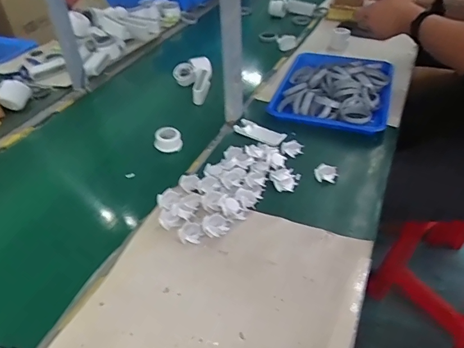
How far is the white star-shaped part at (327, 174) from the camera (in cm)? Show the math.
Edge pixels: (314, 174), (337, 174)
Actual span ≈ 4.3 cm
Span in pixels = 337 − 314 = 23 px
Focal length ≈ 390 px
Distance from the camera = focal length × actual span / span in pixels = 390 × 4.3 / 23 = 72.9 cm
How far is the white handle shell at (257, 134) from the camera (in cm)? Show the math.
Edge pixels: (234, 125), (281, 142)
Actual span ≈ 10.4 cm
Span in pixels = √((281 − 234)² + (142 − 125)²) = 50 px
Distance from the camera = focal length × actual span / span in pixels = 390 × 10.4 / 50 = 81.1 cm
